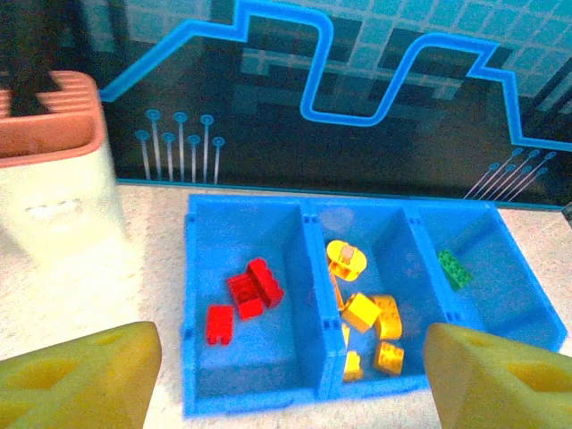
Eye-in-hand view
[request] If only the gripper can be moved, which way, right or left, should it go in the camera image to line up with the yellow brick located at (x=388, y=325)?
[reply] Right.
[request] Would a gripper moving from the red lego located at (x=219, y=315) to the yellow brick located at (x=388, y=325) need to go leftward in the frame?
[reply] No.
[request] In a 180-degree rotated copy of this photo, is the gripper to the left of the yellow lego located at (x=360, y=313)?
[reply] No.
